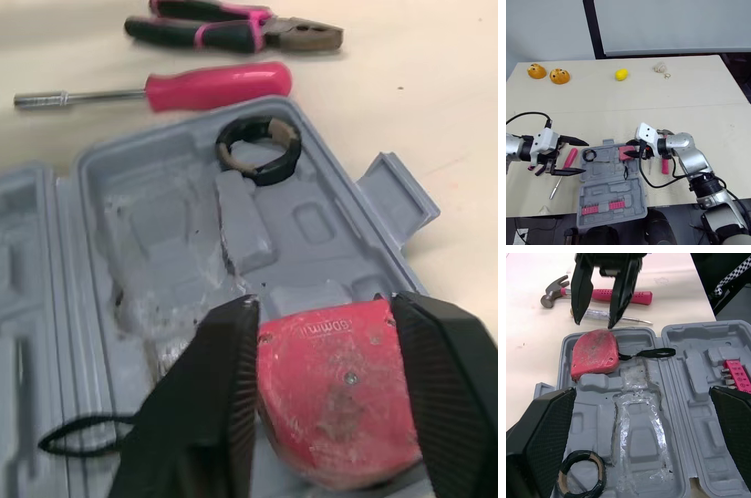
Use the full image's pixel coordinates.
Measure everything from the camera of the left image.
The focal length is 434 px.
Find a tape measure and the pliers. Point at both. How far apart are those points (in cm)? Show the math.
Tape measure: pixel (338, 377), depth ≈ 14.3 cm
Pliers: pixel (237, 28), depth ≈ 29.8 cm
Gap across the image ≈ 20.8 cm
Depth gap = 29.8 - 14.3 = 15.5 cm
Straight-line distance = sqrt(gap across the image^2 + depth gap^2) = sqrt(20.8^2 + 15.5^2) = 25.9 cm
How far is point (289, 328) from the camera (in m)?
0.156
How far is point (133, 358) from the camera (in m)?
0.168
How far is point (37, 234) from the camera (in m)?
0.210
